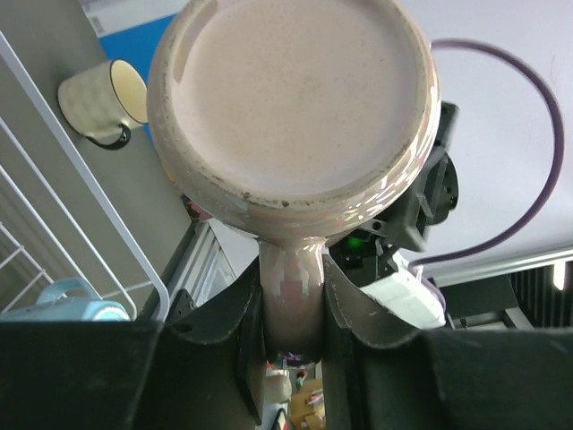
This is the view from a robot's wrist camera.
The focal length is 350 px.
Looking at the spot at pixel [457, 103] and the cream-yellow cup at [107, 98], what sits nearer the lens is the cream-yellow cup at [107, 98].
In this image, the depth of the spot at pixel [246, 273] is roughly 12 centimetres.
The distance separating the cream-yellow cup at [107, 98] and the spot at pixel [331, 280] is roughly 44 centimetres.
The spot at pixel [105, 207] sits 33 centimetres from the camera.
